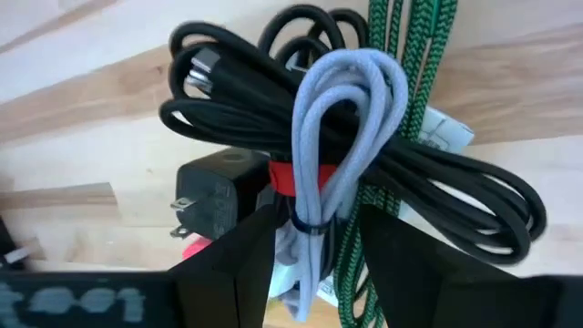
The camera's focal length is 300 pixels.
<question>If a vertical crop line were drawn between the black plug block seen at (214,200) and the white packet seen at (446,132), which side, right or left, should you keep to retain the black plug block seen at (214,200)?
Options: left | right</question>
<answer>left</answer>
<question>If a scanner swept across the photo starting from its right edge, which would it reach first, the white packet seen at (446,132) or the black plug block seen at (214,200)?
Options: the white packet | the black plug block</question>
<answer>the white packet</answer>
